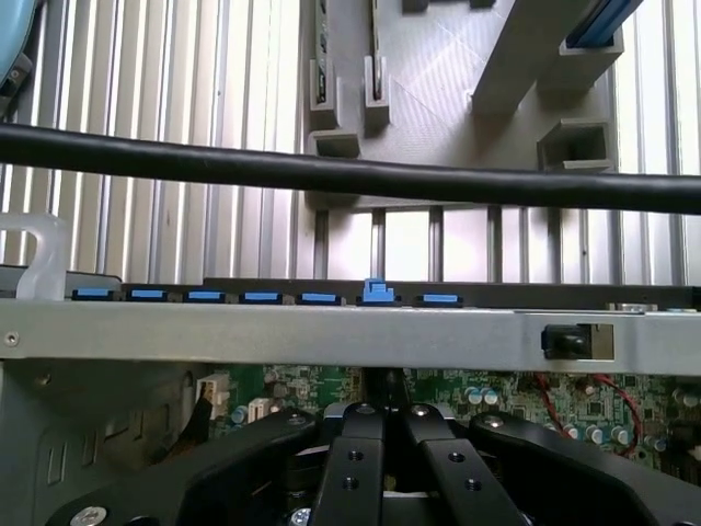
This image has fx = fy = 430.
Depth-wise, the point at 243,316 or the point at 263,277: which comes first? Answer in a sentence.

It looks like the point at 243,316 is nearer.

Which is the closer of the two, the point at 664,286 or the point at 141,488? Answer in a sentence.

The point at 141,488 is nearer.

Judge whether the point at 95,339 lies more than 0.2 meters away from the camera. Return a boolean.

false

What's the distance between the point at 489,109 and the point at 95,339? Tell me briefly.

Straight line: 0.267 meters.

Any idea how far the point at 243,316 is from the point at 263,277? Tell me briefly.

Straight line: 0.178 meters.

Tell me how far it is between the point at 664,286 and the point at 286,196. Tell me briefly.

approx 0.252 meters

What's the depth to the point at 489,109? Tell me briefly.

0.289 meters.

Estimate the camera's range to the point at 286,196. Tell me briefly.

0.304 meters or so.

